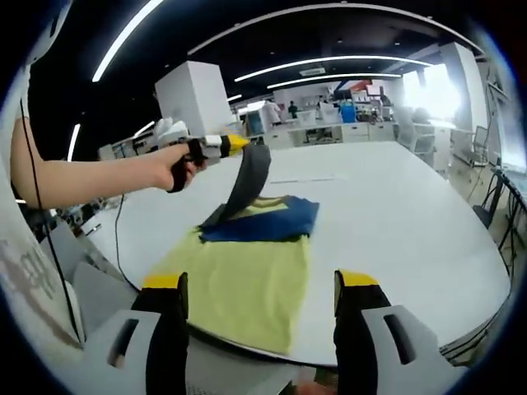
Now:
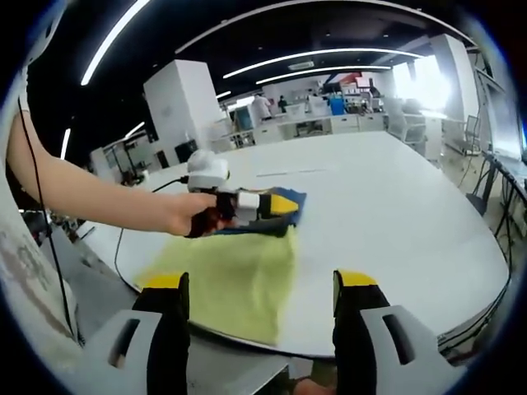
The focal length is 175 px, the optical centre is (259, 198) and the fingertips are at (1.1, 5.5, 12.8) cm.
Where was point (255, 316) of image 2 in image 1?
[267, 325]
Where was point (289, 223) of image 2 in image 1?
[302, 233]
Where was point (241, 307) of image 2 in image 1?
[253, 315]
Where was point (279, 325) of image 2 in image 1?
[292, 334]
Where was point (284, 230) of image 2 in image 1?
[296, 239]
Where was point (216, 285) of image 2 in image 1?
[226, 292]
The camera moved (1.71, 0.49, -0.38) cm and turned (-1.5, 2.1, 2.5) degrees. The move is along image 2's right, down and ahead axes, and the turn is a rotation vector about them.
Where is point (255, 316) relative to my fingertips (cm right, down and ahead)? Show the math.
Same point in image 1: (267, 325)
Lens distortion: too large to triangulate
Depth: about 21.5 cm
Right of the camera: about -0.6 cm
Down from the camera: about 17.5 cm
From the fingertips = (right, down, depth) - fingertips = (-0.6, 17.5, 21.5) - (1.1, 5.5, 12.8) = (-1.7, 12.0, 8.7) cm
Between the fingers? no
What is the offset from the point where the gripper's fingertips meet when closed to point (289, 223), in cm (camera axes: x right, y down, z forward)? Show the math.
Same point in image 1: (302, 233)
Lens distortion: small
With the camera's turn undone = (302, 233) rotated by (1.5, -2.1, -2.5) degrees = (296, 226)
Disparity in x = 296 - 289 = 7 px, too small to triangulate
Depth: about 37.2 cm
Right of the camera: about 6.4 cm
Down from the camera: about 5.5 cm
From the fingertips = (right, down, depth) - fingertips = (6.4, 5.5, 37.2) - (1.1, 5.5, 12.8) = (5.3, 0.0, 24.4) cm
Between the fingers? no
